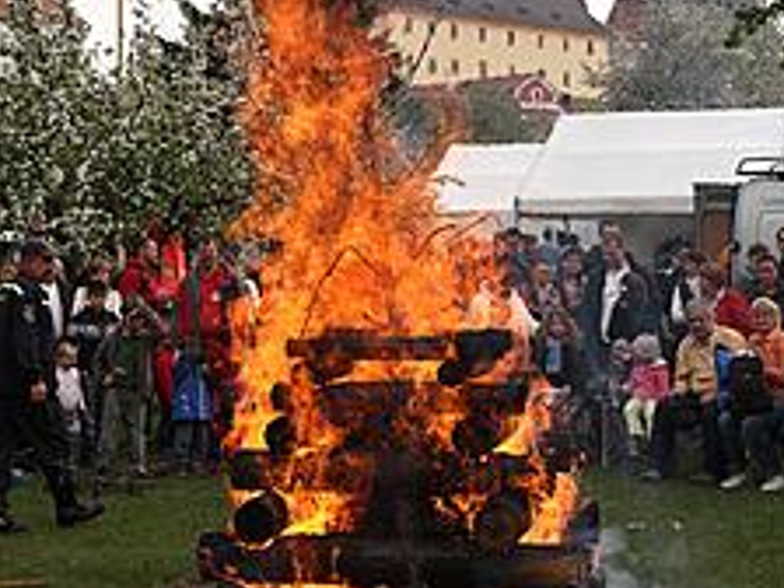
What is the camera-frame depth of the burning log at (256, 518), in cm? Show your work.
Opposite edges: (232, 518), (289, 518)
Physical span across the line of sight: about 26.5 cm
Span in the image = 289 - 232 = 57 px
Focal length: about 1810 px
Distance from the camera = focal length * physical span / span in the image = 1810 * 26.5 / 57 = 841.5 cm
